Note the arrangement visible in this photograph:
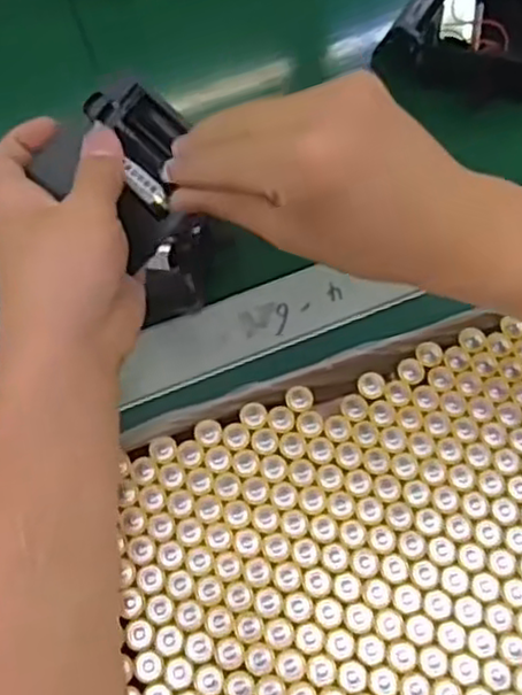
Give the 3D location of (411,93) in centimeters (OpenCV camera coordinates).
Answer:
(10.3, -17.5, 53.4)

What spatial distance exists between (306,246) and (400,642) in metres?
0.187

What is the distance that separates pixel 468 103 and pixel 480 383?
0.225 metres

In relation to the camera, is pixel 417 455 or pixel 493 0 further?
pixel 493 0

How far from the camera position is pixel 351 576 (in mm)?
384

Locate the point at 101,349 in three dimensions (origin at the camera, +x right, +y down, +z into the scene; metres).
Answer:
(-0.071, 0.001, 0.348)

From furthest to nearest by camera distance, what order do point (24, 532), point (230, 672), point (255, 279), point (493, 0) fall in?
point (493, 0)
point (255, 279)
point (230, 672)
point (24, 532)

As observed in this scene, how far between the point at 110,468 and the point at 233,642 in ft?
0.327

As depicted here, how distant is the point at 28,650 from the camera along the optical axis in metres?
0.317

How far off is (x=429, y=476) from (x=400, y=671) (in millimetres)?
89

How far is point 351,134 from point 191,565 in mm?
216

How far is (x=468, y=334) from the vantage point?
0.424 m

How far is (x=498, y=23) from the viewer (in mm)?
533

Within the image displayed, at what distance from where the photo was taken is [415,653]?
1.233 ft

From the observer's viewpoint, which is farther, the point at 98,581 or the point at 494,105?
the point at 494,105

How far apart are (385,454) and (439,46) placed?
10.99 inches

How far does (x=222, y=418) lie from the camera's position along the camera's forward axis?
0.406m

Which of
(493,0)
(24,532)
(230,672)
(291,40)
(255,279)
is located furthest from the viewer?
(291,40)

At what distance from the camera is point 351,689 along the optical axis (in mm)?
371

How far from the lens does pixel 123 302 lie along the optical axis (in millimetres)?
359

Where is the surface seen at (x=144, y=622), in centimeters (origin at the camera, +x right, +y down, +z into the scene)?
(-5.5, 12.7, 37.4)

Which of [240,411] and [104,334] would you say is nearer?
[104,334]

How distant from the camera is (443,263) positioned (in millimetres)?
345
